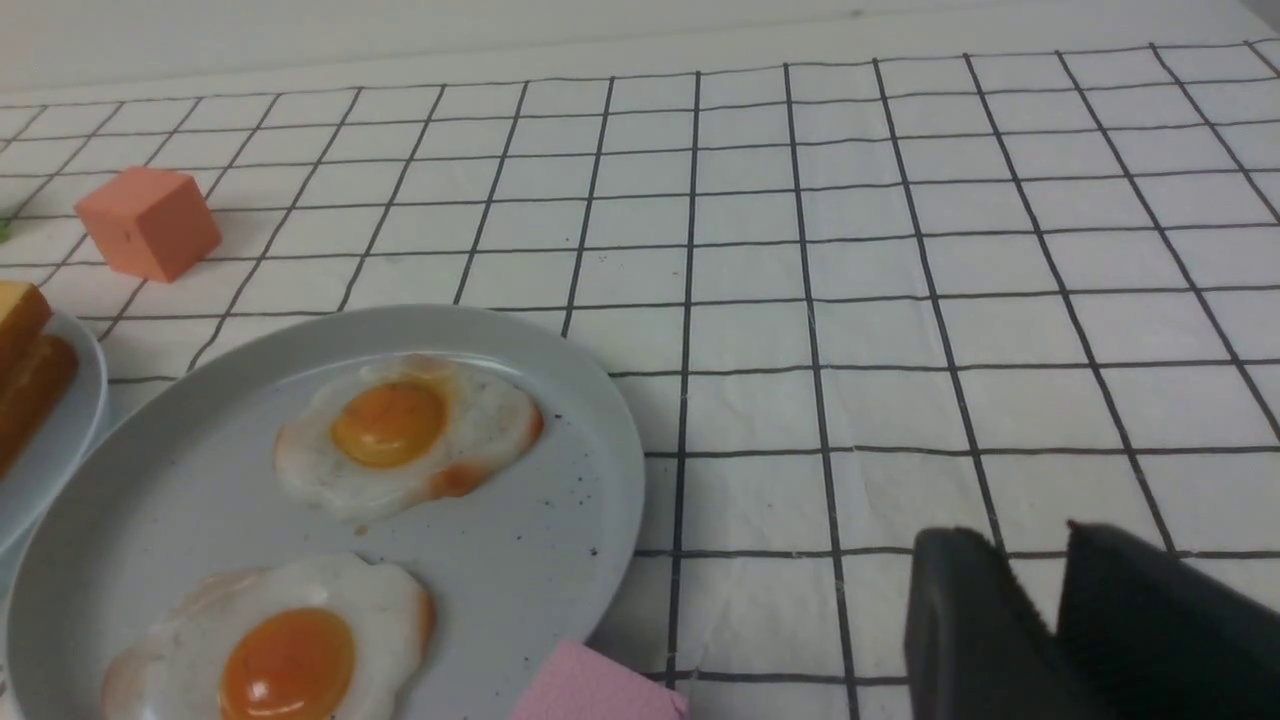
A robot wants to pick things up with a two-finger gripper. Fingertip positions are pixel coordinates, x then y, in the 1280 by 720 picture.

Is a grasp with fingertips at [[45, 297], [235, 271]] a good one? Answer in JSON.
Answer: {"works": false, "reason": "slips"}

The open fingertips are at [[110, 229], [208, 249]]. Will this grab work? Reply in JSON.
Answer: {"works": true}

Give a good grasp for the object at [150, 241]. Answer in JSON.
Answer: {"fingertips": [[66, 255], [248, 226]]}

